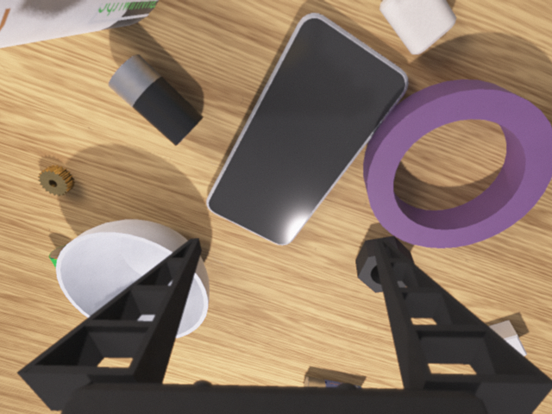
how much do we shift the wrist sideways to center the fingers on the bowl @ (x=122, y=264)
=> 14.6 centimetres left
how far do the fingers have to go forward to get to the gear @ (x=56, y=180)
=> Around 9.8 centimetres
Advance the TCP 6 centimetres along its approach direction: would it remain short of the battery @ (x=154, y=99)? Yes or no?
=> Yes
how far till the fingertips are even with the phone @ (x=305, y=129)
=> Around 9.3 centimetres
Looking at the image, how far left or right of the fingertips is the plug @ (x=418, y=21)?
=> 6.4 centimetres right
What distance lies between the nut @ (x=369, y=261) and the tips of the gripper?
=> Around 12.5 centimetres
